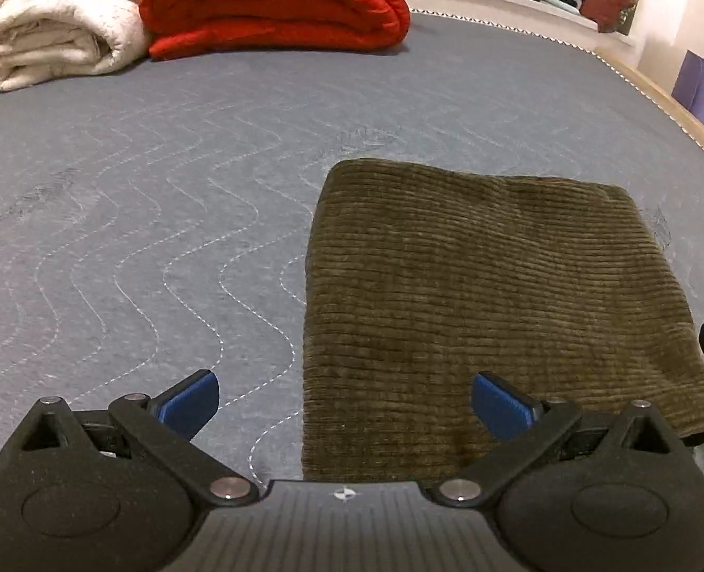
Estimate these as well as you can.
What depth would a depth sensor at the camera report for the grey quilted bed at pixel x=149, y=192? Roughly 0.419 m.
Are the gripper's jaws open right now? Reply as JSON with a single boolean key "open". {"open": true}
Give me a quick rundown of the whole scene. A folded piece of brownish-olive ribbed fabric lies on a grey quilted surface with wavy stitching, right in front of a black gripper with blue pads. Behind it, at the far left and top, are a cream bundle of fabric and a folded red one.
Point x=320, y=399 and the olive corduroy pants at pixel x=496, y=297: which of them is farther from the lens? The olive corduroy pants at pixel x=496, y=297.
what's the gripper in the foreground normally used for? It's used to grasp and hold objects so they can be picked up and moved.
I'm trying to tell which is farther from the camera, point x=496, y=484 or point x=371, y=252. Point x=371, y=252.
